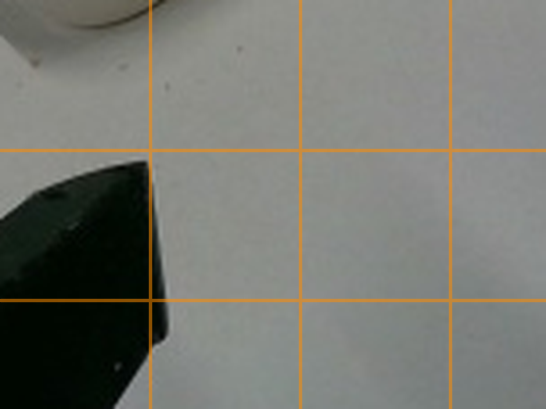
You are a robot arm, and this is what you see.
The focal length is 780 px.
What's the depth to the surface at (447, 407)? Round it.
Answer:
12 centimeters
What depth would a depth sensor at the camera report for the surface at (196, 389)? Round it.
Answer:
14 centimeters
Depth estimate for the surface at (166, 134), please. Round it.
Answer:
18 centimeters
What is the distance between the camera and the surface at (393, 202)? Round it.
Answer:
14 centimeters
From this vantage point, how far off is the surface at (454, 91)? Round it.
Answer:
15 centimeters
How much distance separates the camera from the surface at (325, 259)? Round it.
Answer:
14 centimeters
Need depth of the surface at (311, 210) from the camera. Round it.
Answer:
15 centimeters
